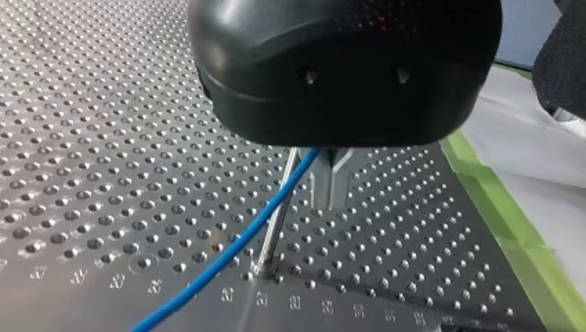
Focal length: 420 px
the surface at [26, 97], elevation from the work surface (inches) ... 0.0
